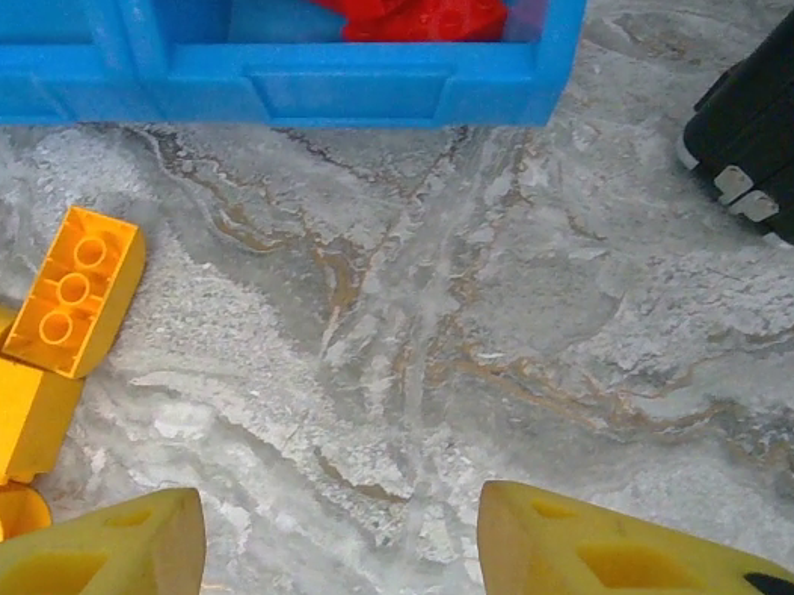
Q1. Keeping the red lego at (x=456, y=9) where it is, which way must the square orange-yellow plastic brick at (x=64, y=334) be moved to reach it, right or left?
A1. Right.

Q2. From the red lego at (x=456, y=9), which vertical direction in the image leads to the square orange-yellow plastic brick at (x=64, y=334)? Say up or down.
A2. Down.

